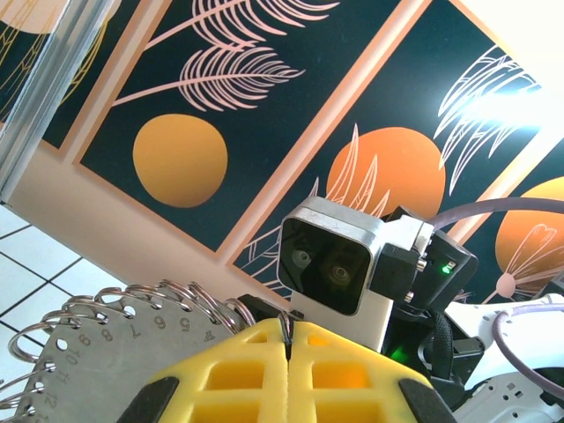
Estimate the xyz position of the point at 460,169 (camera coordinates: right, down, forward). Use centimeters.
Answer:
(34.1, -8.3, 65.7)

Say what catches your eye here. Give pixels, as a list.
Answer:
- keyring [92, 374]

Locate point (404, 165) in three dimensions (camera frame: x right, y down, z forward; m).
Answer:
(0.235, -0.091, 0.655)

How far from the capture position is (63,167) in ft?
2.16

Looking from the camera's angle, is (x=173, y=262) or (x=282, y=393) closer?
(x=282, y=393)

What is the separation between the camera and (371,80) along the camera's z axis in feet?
2.01

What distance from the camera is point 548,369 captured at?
352 mm

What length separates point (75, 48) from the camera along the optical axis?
1.914 feet

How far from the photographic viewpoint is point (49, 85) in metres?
0.59

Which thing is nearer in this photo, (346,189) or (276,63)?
(276,63)

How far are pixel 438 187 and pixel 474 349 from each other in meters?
0.45

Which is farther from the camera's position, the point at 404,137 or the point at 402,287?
the point at 404,137

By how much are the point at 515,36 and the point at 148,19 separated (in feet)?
2.05

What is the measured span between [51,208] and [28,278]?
219 millimetres

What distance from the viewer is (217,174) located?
2.170 feet

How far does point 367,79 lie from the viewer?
0.61m

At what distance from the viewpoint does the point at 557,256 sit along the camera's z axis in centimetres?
70.8

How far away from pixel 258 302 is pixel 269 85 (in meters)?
0.51
